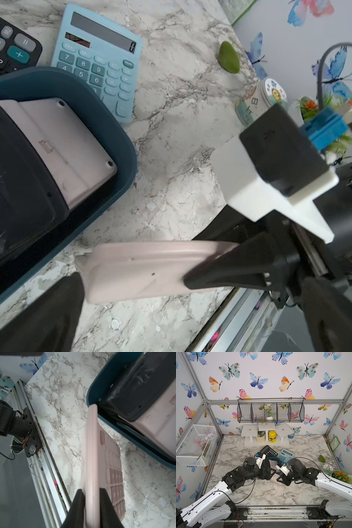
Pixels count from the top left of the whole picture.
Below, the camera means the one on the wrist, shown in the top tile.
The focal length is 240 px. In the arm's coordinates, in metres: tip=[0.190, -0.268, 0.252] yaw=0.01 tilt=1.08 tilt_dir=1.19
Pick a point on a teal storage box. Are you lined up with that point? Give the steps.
Teal storage box: at (121, 143)
Going straight down, the gripper lands at: (116, 288)
Offset right in the picture ≈ 0.014 m
Offset up in the picture ≈ 0.150 m
Picture right, in the arm's axes = (cos(yaw), sin(yaw)) = (cos(0.01), sin(0.01)) = (1.000, 0.010)
Picture up, in the arm's axes = (-sin(yaw), cos(yaw)) = (-0.010, 1.000)
Move = offset right × picture right + offset up × picture up = 0.014 × (1.000, 0.010) + 0.150 × (-0.010, 1.000) = (0.013, 0.150) m
Goal = tip + move = (0.190, -0.268) + (0.013, 0.150) = (0.203, -0.118) m
Distance to move = √(0.013² + 0.150²) = 0.151 m
Lined up (within 0.02 m)? 0.151 ≥ 0.02, so no
